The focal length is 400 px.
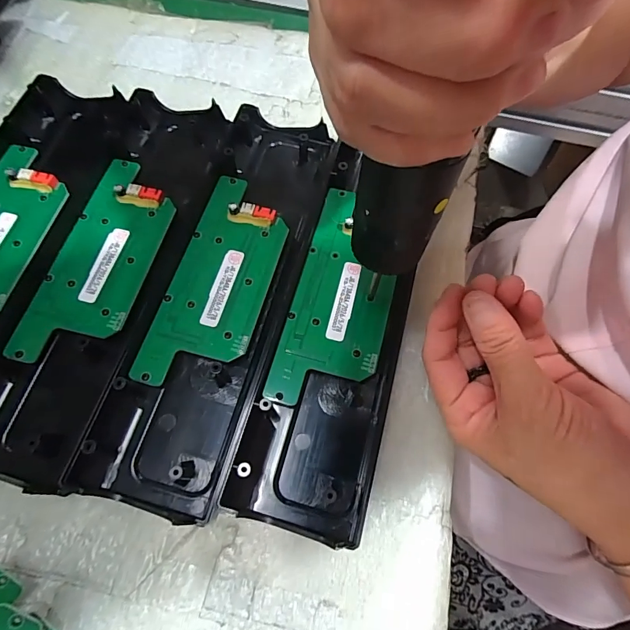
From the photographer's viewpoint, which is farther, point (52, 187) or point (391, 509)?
point (52, 187)

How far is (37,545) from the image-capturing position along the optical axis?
18.6cm

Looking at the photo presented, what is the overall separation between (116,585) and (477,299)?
0.208 meters

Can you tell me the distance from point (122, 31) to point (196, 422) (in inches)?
12.72

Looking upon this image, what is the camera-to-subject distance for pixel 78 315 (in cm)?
21.9

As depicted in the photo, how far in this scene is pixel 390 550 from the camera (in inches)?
7.42

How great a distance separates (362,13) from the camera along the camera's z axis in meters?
0.081

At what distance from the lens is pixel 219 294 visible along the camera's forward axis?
0.743ft

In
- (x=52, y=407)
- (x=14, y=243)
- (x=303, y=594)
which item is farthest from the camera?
(x=14, y=243)

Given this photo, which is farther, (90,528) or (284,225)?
(284,225)

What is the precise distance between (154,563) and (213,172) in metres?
0.226

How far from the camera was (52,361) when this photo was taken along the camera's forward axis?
0.213 m

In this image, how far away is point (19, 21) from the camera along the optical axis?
1.059ft

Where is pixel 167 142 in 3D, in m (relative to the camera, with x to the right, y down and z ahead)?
(-0.103, -0.120, 0.278)

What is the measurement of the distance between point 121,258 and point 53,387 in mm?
79

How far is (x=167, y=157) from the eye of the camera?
0.275 metres

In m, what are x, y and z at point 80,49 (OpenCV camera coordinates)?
(-0.183, -0.207, 0.311)

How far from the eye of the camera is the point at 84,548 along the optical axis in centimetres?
18.7

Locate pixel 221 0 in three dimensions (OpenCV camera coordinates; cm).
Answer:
(-8.4, -28.3, 35.8)

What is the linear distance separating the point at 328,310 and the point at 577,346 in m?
0.129

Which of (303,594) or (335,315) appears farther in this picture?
(335,315)

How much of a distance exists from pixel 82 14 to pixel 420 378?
393mm

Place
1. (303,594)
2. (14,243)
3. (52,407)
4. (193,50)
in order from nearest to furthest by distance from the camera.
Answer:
(303,594)
(52,407)
(14,243)
(193,50)
